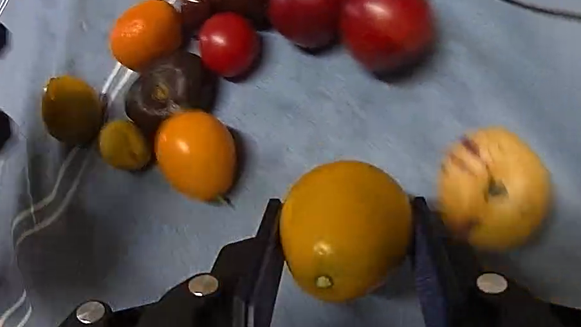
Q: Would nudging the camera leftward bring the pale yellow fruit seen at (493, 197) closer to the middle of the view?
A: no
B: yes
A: A
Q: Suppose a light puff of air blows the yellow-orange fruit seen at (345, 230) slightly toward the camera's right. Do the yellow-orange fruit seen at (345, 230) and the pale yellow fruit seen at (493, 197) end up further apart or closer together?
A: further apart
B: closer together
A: B
